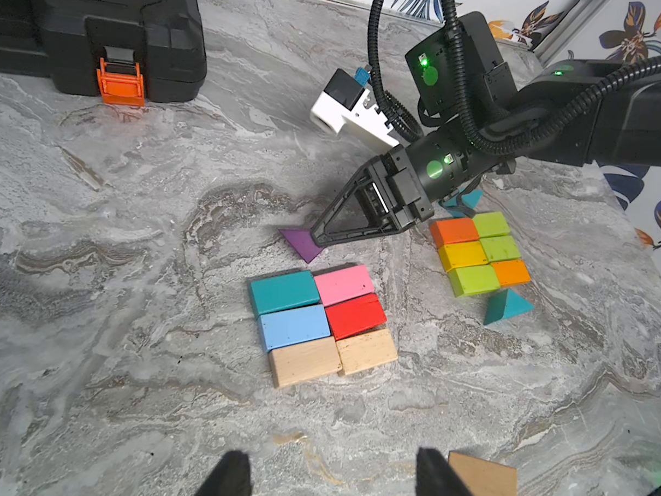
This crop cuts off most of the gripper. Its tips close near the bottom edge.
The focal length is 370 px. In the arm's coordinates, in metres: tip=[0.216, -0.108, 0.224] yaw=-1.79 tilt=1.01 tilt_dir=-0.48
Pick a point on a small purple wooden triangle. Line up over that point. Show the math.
Small purple wooden triangle: pixel (301, 244)
Spot straight below the gripper: (225, 471)
Error right in the image ~ 0.047 m
Error up in the image ~ 0.189 m
Image right, in the arm's axes = (cos(yaw), sin(yaw)) = (cos(-1.79), sin(-1.79)) = (-0.217, -0.976)
Image up, in the arm's axes = (-sin(yaw), cos(yaw)) = (0.976, -0.217)
Move = error right * image right + error up * image up = 0.047 * (-0.217, -0.976) + 0.189 * (0.976, -0.217) = (0.174, -0.087) m
Target = tip + move = (0.216, -0.108) + (0.174, -0.087) = (0.390, -0.195) m
Length of the move = sqrt(0.174**2 + (-0.087)**2) = 0.195 m
Lined up before the move (within 0.02 m)? 0.195 >= 0.02, so no
